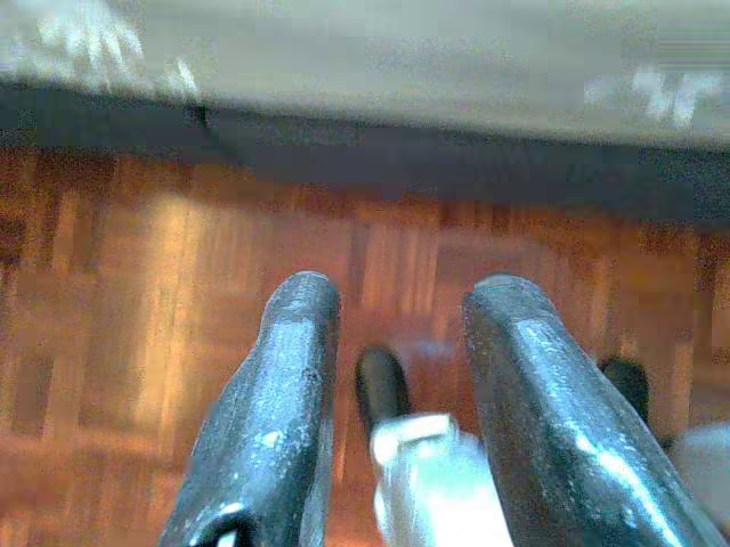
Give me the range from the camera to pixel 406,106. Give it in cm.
I'd say 37 cm.

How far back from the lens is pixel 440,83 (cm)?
Maybe 34 cm.

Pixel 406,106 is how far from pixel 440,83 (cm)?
I get 4 cm.

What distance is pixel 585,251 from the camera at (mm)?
681 mm from the camera.

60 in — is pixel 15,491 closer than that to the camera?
yep

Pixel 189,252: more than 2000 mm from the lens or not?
nope

